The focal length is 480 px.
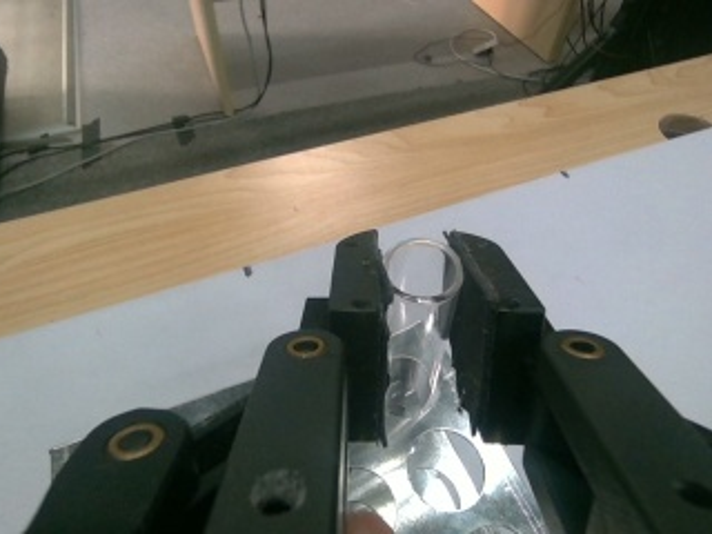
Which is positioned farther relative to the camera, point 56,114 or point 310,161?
point 56,114

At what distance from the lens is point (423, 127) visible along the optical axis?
0.359 m

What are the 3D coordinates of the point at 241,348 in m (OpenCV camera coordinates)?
(-0.051, 0.036, 0.216)

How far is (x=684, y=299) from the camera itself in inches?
9.42

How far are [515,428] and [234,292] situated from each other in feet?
0.571

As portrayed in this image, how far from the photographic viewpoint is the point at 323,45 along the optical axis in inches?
70.22

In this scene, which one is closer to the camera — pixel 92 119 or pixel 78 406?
pixel 78 406

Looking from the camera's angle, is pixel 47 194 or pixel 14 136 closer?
pixel 47 194

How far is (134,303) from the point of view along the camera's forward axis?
0.230 m

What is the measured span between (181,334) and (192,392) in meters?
0.030

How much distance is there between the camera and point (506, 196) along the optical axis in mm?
284

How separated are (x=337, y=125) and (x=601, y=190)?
1.250 meters

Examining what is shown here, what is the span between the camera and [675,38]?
1193 millimetres

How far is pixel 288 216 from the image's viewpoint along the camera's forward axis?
29.7 cm

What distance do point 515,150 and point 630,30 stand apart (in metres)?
1.216

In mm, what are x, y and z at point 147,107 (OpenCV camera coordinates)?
(-657, -504, 1533)

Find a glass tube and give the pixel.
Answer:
(421, 292)

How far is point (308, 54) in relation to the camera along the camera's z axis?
1.742 meters
